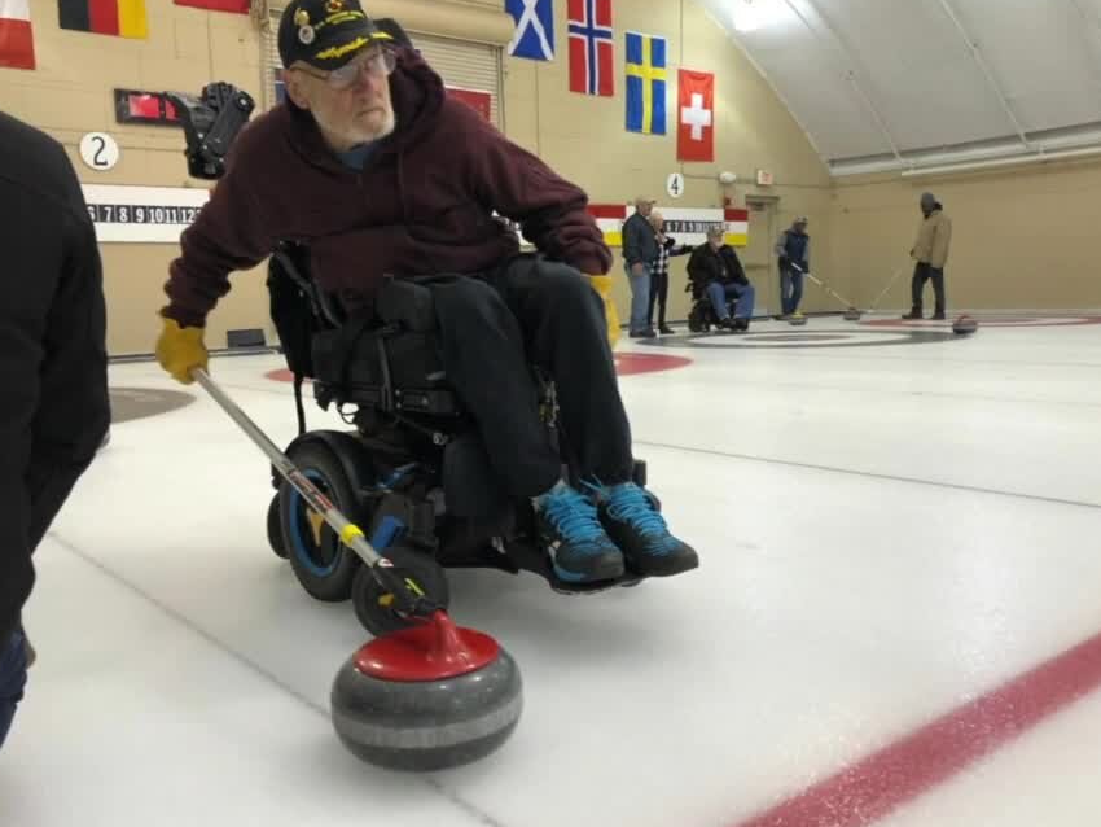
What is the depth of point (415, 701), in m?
0.91
